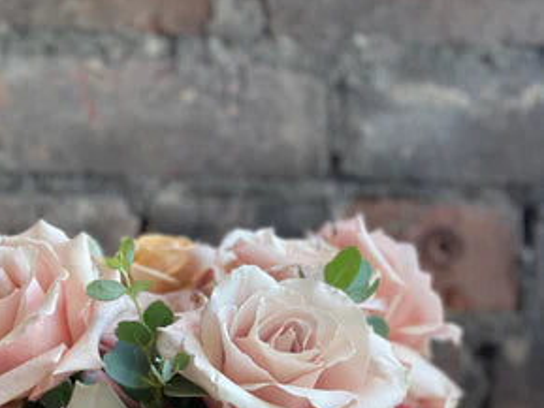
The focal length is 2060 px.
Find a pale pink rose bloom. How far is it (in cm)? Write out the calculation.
Position in the image: (287, 356)
Endpoints: (176, 322), (403, 392)
Size in pixels = sqrt((403 - 176)^2 + (392 - 322)^2) = 238 px
Physical size: about 10.2 cm
Distance from the camera = focal length * physical size / size in pixels = 2060 * 10.2 / 238 = 88.3 cm
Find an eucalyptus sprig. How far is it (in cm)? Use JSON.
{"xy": [144, 345], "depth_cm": 91.1}
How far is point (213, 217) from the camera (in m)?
1.192
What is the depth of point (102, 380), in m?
0.916
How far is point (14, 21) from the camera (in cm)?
118.6
